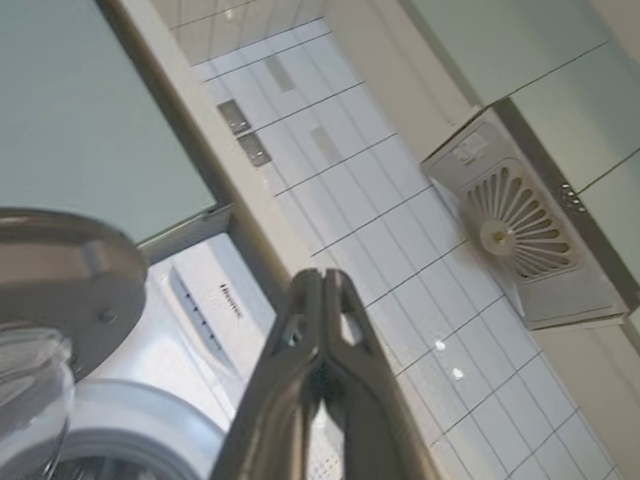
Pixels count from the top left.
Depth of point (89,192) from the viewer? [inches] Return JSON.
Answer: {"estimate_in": 26.8}
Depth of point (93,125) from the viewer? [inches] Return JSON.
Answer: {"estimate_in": 27.9}
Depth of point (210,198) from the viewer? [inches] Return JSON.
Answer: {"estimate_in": 28.8}
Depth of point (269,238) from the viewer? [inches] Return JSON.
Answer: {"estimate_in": 28.1}
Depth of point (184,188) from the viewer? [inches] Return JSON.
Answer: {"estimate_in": 28.3}
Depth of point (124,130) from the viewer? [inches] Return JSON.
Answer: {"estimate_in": 28.3}
